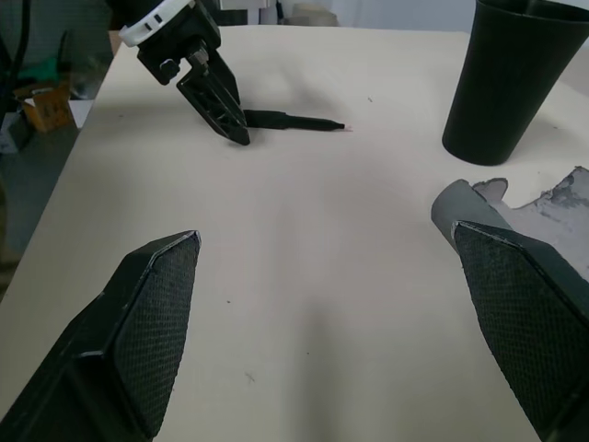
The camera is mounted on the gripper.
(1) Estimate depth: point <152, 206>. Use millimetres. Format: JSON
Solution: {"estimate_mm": 240}
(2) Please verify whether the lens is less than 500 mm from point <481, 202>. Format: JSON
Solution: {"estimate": true}
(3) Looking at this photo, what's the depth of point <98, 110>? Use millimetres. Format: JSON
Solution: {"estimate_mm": 341}
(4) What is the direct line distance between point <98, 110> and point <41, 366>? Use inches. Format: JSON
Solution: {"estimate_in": 13.6}
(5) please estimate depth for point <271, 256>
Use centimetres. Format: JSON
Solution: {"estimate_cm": 21.1}
